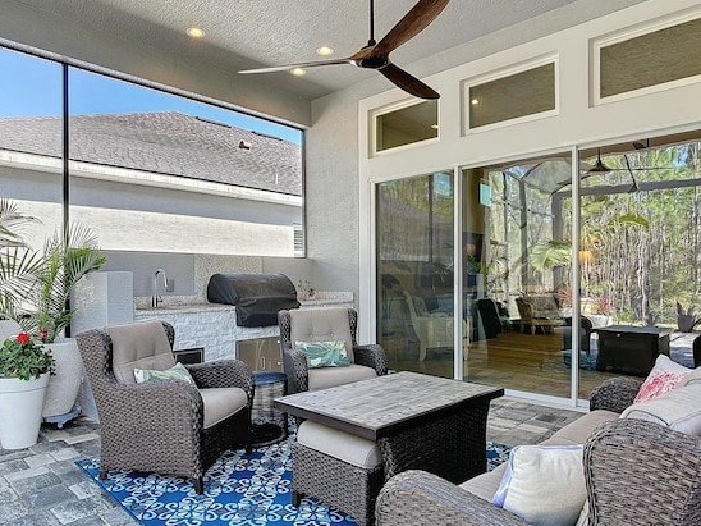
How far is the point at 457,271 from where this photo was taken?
17.7ft

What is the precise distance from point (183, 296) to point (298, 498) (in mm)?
3306

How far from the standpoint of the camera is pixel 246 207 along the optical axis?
20.5 ft

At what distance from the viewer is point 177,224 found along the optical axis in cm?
551

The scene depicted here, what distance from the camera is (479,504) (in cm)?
134

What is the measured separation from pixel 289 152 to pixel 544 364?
171 inches

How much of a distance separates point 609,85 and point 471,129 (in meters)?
1.36

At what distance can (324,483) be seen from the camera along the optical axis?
2429 mm

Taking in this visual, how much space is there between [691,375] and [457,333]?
11.9 ft

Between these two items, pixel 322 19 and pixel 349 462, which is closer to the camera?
pixel 349 462

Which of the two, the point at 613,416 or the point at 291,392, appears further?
the point at 291,392

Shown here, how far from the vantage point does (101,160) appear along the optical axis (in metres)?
4.98

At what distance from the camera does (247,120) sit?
6.36 meters

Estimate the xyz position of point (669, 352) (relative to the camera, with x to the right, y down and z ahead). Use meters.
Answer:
(2.67, 0.75, 4.10)

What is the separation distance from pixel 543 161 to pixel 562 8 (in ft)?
4.56

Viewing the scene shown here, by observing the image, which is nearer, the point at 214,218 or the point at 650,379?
the point at 650,379

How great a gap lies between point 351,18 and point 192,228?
2.84 meters

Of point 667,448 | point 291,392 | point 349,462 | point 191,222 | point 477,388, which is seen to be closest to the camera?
point 667,448

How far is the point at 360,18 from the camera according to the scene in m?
4.70

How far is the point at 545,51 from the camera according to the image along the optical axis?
4.69m

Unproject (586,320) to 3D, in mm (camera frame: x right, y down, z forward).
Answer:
(2180, 535, 4520)

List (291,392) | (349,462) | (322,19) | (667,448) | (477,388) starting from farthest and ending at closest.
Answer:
(322,19) > (291,392) > (477,388) > (349,462) > (667,448)

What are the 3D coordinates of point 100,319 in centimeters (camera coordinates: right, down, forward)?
(-216, 49, 413)
